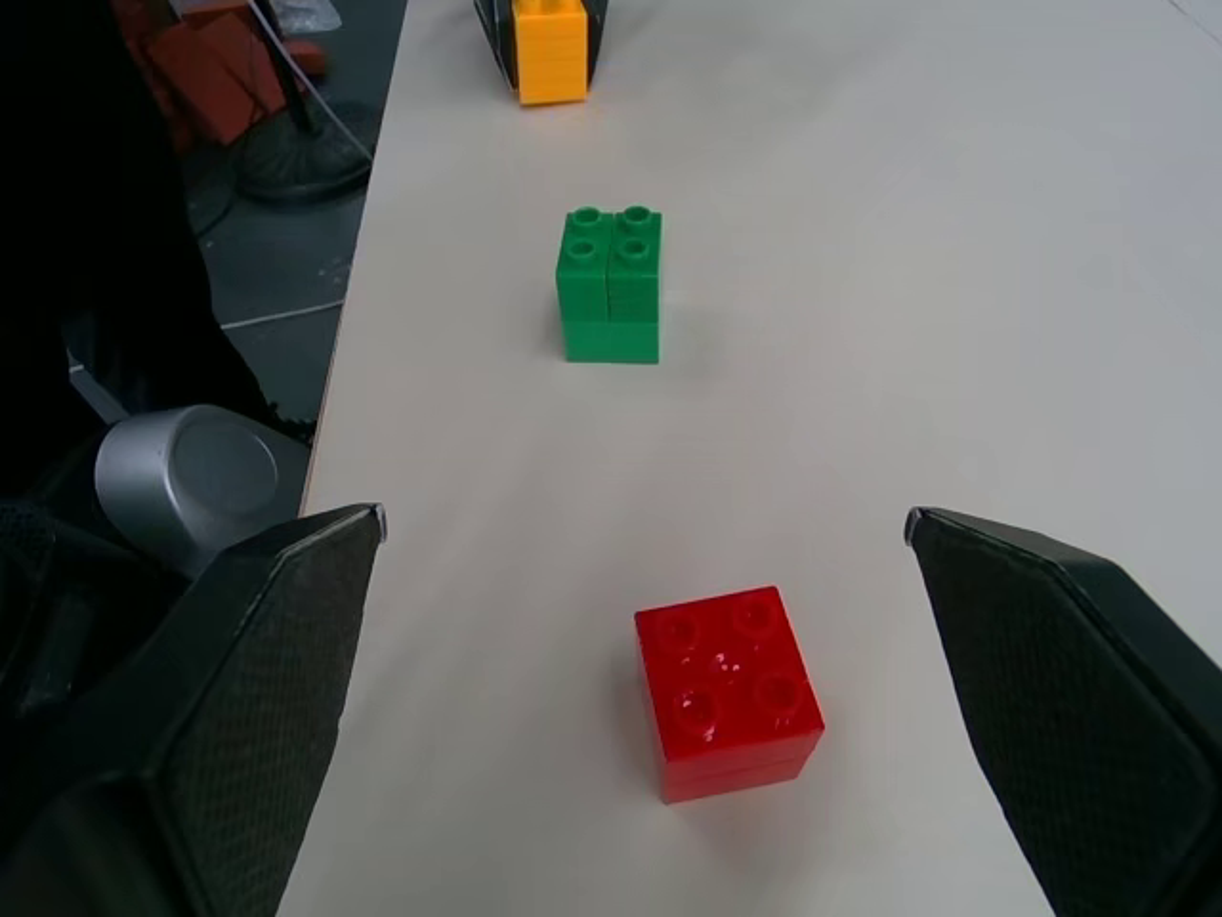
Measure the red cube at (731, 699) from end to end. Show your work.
True size ≈ 4.0 cm
Edges: (711, 597), (748, 785)
Size in pixels = √((748 − 711)² + (785 − 597)²) = 192 px
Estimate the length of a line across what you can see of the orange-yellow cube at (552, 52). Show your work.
True size ≈ 3.1 cm
Edges: (518, 52), (587, 52)
Size in pixels = 587 − 518 = 69 px
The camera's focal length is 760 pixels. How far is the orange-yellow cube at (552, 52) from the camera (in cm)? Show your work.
Distance from the camera = focal length × true size ÷ size in pixels = 760 × 3.1 ÷ 69 = 34.1 cm
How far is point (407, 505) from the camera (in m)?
0.22
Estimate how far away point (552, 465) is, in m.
0.23
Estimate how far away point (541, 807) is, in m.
0.17
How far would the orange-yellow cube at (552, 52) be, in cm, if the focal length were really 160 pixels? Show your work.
Distance from the camera = focal length × true size ÷ size in pixels = 160 × 3.1 ÷ 69 = 7.2 cm
